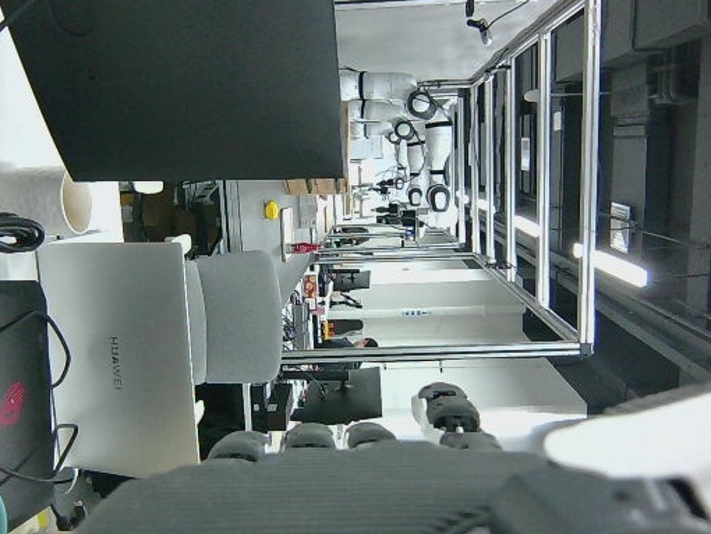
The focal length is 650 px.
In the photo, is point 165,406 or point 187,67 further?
point 165,406

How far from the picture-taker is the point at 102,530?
9.1 cm

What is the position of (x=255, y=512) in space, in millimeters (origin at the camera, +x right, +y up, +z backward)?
(-14, -36, -92)

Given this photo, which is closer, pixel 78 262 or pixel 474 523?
pixel 474 523

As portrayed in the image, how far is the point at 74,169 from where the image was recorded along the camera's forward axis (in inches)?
29.89

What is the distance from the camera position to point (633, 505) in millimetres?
80

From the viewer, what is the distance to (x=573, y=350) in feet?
5.833

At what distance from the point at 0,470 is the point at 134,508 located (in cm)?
69.3

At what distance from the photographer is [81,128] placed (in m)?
0.715

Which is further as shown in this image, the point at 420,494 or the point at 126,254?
the point at 126,254

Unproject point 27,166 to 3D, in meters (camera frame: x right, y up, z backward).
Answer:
(-0.401, 0.123, -0.778)

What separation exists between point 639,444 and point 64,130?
711 millimetres

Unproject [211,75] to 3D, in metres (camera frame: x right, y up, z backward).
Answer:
(-0.148, 0.196, -0.665)

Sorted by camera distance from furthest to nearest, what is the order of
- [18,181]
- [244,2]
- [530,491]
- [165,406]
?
[165,406] → [18,181] → [244,2] → [530,491]

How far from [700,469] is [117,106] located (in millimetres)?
665

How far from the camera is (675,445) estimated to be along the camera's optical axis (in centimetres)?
17.4

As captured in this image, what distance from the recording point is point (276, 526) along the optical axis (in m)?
0.089

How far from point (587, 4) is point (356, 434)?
1.808 meters

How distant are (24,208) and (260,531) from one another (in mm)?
723

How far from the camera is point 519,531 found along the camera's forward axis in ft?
0.255

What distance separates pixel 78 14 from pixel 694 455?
650 mm

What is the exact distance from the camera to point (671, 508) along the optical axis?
82mm

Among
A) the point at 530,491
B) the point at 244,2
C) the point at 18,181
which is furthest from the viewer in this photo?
the point at 18,181
